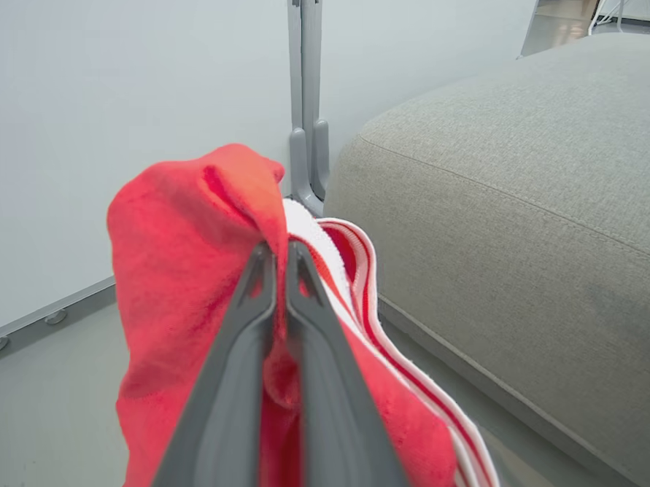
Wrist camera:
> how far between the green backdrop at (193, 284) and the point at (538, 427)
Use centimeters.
No green backdrop in this image.
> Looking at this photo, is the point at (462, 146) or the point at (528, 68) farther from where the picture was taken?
point at (528, 68)
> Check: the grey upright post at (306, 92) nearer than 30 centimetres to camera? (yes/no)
No.
